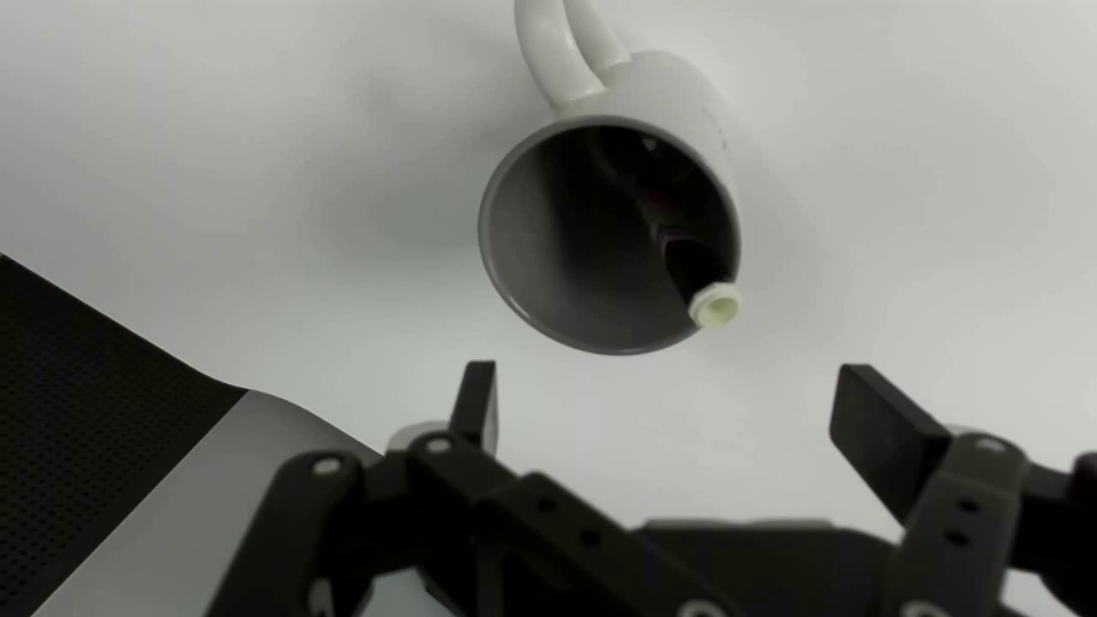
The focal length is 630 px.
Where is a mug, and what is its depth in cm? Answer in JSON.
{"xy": [577, 266], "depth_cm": 24.8}
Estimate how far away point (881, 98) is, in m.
0.273
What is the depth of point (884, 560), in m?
0.087
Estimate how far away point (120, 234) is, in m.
0.433
